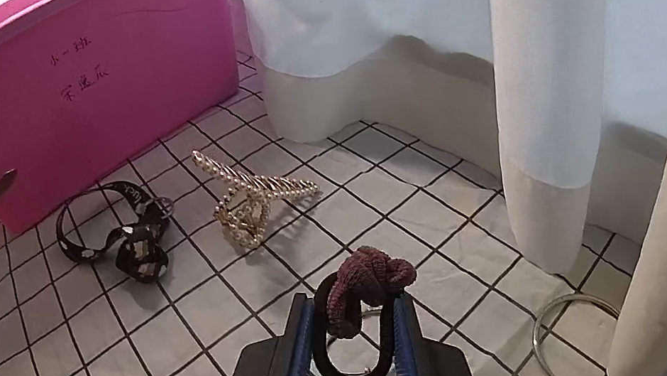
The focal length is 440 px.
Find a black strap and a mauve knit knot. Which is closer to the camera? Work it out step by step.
Black strap: at (141, 256), depth ≈ 27.3 cm
Mauve knit knot: at (370, 275), depth ≈ 12.5 cm
Compare the depths: 12.5 < 27.3
Answer: mauve knit knot
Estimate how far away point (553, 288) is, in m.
0.260
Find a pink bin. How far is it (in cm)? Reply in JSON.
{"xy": [70, 76], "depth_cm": 30.2}
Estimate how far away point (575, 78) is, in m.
0.189
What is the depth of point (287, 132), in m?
0.396
